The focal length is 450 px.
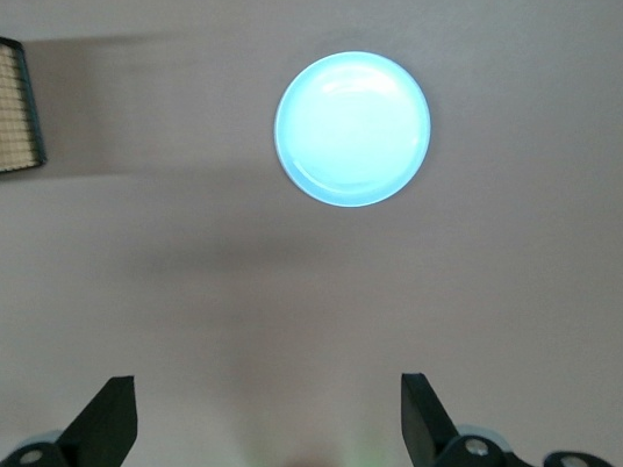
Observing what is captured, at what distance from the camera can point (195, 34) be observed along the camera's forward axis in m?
0.531

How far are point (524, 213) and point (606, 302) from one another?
0.544 ft

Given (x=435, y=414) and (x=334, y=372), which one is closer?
(x=435, y=414)

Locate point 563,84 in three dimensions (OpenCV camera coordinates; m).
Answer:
(0.294, -0.175, 0.524)

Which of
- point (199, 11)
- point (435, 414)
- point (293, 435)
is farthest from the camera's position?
point (293, 435)

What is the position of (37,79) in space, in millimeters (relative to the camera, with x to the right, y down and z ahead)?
(-351, -197, 555)

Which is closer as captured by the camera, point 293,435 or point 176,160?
point 176,160

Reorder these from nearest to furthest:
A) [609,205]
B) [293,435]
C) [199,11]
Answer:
1. [199,11]
2. [609,205]
3. [293,435]

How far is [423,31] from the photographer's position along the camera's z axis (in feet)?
1.698

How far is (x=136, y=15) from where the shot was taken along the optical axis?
20.78 inches

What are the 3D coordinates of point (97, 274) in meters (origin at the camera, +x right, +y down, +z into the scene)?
(-0.302, 0.058, 0.625)

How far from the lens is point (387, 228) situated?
23.00 inches

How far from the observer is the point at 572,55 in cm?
51.5

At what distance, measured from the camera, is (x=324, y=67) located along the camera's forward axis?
0.530m

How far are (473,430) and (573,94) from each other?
1.538ft

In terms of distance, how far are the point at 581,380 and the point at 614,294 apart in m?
0.129

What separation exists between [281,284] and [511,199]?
0.315m

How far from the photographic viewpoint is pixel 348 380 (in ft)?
2.126

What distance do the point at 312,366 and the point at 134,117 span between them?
41.4cm

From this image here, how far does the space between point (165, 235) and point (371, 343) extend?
0.319 m

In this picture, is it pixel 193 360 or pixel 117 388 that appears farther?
pixel 193 360

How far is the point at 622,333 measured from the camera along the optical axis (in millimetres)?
606

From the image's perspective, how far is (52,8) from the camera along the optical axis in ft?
1.738
